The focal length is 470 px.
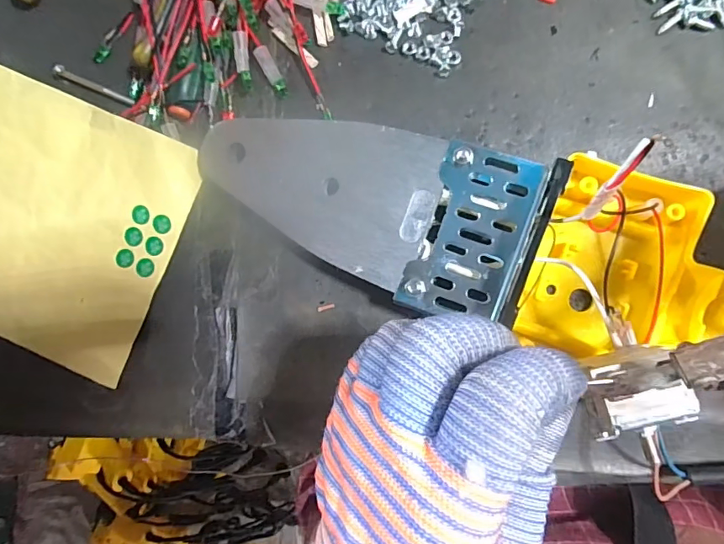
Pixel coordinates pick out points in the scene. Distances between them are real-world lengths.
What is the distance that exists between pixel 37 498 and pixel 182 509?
41.6 centimetres

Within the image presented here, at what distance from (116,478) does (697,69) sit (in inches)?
30.93

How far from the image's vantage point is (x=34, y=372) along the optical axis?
24.8 centimetres

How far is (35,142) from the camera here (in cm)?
24.5

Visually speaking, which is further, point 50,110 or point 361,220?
point 50,110

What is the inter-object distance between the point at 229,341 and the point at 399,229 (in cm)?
10.4

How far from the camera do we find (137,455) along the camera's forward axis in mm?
926

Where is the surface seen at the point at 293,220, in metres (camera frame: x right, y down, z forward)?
(-0.033, -0.025, 0.225)

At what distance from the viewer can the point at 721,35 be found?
22.5 cm

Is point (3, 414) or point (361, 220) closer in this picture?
point (361, 220)

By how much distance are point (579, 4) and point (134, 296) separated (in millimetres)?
264

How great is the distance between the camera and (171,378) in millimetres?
243

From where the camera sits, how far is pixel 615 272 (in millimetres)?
219

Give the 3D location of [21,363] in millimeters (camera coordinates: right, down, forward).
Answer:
(-178, 48, 247)

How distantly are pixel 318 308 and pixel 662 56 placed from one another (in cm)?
20.6

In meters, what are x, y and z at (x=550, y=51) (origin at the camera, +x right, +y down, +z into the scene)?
(0.093, -0.108, 0.233)

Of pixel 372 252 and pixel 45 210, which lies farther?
pixel 45 210

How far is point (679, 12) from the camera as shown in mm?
225

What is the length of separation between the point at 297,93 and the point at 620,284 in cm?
18.2

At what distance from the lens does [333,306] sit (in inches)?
9.30

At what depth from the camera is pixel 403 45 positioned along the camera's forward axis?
0.774 feet
